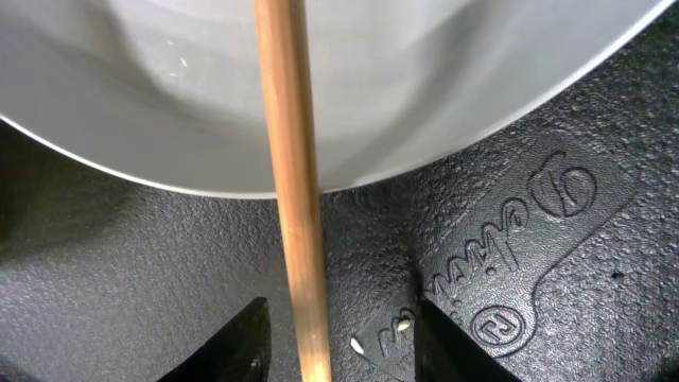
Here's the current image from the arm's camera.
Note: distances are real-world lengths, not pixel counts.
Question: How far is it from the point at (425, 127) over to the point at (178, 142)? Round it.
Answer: 6 cm.

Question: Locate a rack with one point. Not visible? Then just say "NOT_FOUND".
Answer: NOT_FOUND

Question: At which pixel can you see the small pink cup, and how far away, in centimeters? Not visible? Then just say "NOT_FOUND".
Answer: NOT_FOUND

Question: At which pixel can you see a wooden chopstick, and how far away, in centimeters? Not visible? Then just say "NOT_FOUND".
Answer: (292, 191), 7 cm

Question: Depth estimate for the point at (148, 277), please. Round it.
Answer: 12 cm.

